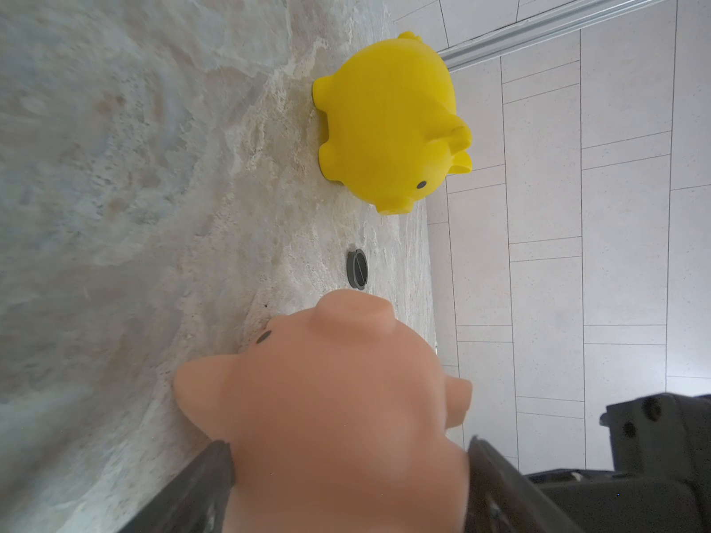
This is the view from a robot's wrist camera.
As viewed by the camera, the yellow piggy bank seen at [390, 120] sits, relative to the gripper fingers, on the right.
Looking at the image, the yellow piggy bank seen at [390, 120] is positioned relative to the loose black plug seen at [357, 269] in this vertical direction: up.
